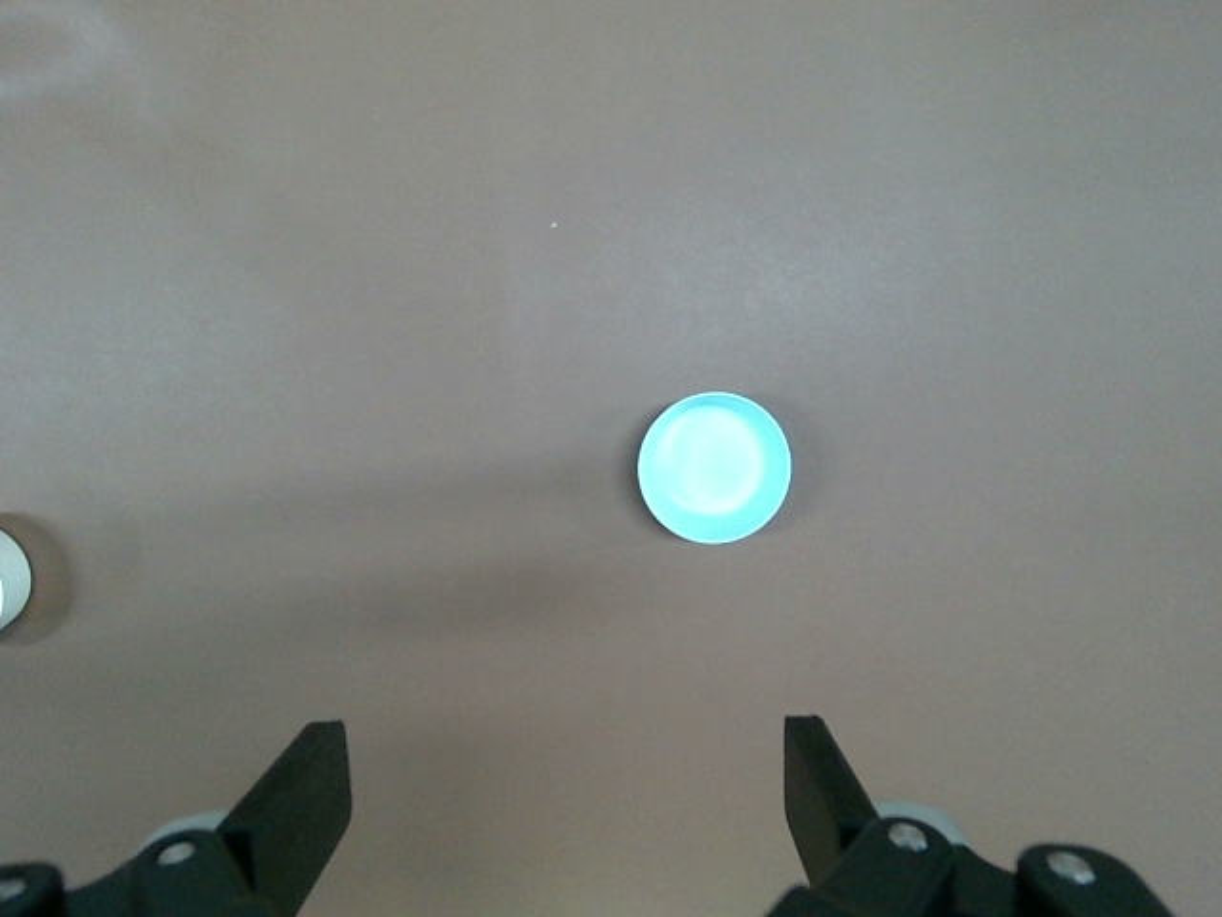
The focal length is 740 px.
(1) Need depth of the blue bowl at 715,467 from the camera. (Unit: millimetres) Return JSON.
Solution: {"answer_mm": 611}
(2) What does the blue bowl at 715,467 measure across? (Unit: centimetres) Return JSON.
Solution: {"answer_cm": 12.2}
